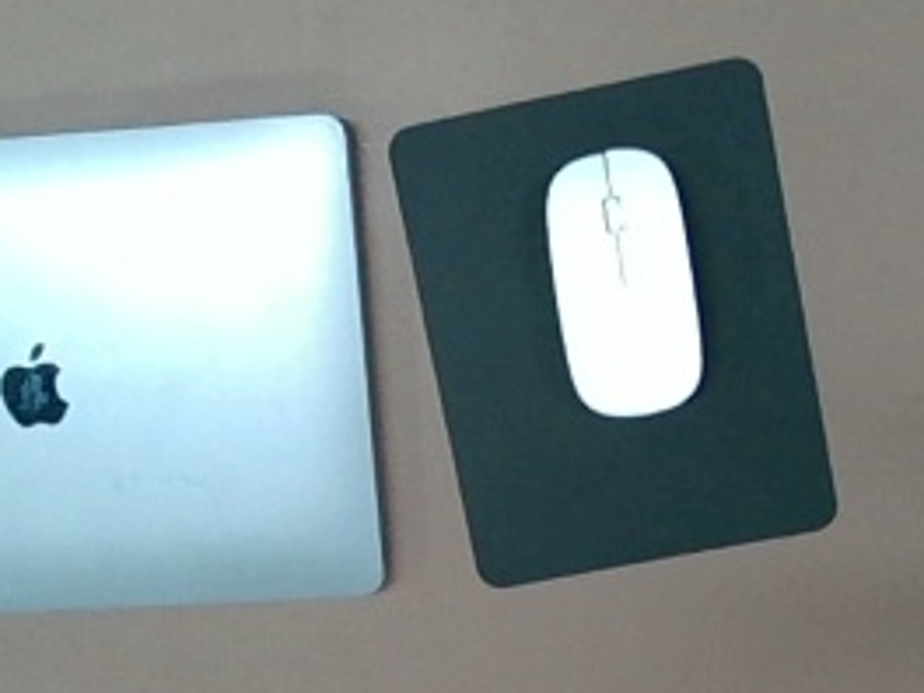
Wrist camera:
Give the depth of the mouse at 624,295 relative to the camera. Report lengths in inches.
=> 22.6 inches
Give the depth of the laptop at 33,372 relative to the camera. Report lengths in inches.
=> 23.8 inches
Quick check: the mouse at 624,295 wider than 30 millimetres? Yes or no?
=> yes
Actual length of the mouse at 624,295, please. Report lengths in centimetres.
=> 11.3 centimetres
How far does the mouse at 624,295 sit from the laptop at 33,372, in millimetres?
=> 266 millimetres
